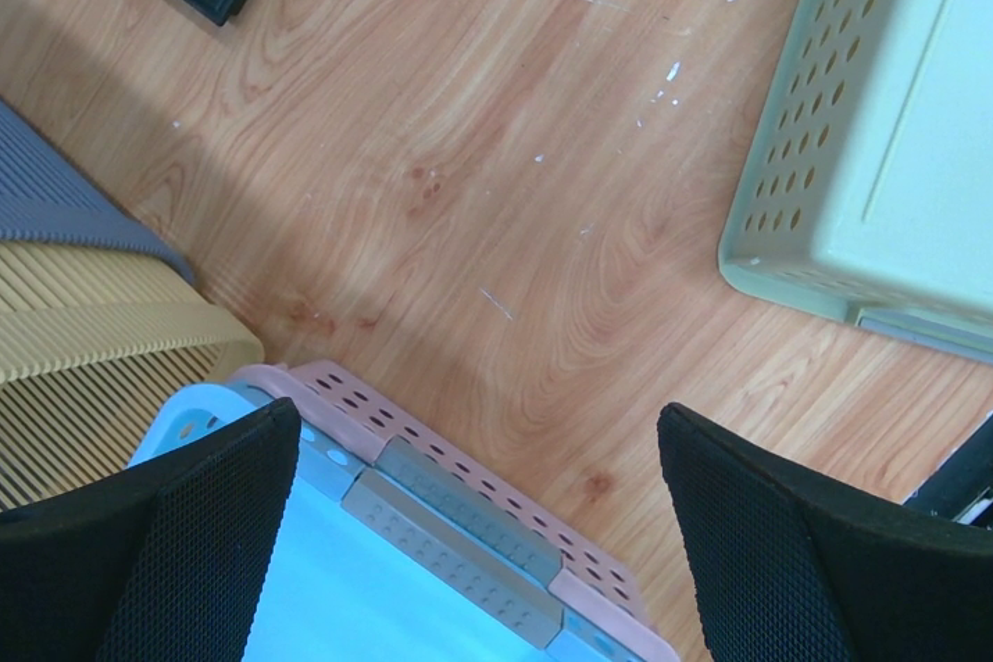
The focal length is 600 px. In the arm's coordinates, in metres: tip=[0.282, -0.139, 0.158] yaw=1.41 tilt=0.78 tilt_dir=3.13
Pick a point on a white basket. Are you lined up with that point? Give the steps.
White basket: pixel (892, 221)
Where the gripper would land if lowered vertically: (525, 344)
Error right in the picture ~ 0.122 m
Error up in the picture ~ 0.053 m
Picture right, in the arm's axes = (cos(yaw), sin(yaw)) = (cos(1.41), sin(1.41)) = (0.160, 0.987)
Picture up, in the arm's axes = (-sin(yaw), cos(yaw)) = (-0.987, 0.160)
Move = error right * picture right + error up * picture up = 0.122 * (0.160, 0.987) + 0.053 * (-0.987, 0.160) = (-0.033, 0.129) m
Goal = tip + move = (0.282, -0.139) + (-0.033, 0.129) = (0.249, -0.010) m
Distance to move = sqrt((-0.033)**2 + 0.129**2) = 0.133 m
Lined up (within 0.02 m)? 0.133 >= 0.02, so no
